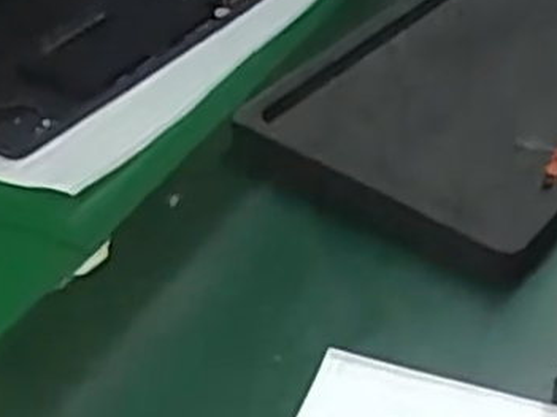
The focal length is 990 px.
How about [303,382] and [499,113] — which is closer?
[303,382]

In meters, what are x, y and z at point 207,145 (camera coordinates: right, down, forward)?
(-0.033, -0.030, 0.479)

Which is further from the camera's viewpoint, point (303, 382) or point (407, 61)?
point (407, 61)

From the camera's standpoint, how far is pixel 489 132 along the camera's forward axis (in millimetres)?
469

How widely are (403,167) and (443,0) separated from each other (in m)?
0.146

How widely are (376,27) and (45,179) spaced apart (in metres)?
0.186

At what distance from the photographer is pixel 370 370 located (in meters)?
0.382

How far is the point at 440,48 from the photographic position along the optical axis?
0.521 m

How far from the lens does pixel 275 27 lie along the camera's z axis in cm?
58.4

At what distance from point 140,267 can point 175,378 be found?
64 mm

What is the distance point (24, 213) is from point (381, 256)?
0.540 feet

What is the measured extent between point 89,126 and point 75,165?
0.037 m

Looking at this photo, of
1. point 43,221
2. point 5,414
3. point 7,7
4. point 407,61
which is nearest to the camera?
point 5,414

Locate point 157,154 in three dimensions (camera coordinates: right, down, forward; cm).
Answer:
(-5.5, -2.5, 47.7)

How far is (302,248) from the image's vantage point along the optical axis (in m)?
0.430

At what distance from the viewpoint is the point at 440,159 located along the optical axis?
1.480 ft

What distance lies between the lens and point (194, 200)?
46.0 centimetres

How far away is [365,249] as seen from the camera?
1.402ft

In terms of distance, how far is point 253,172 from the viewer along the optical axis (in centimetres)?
47.0

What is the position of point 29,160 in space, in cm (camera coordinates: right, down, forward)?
(-11.7, -2.3, 50.0)

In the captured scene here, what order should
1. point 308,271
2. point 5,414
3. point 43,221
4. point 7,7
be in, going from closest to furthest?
point 5,414 → point 308,271 → point 43,221 → point 7,7

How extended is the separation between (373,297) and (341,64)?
0.152 m
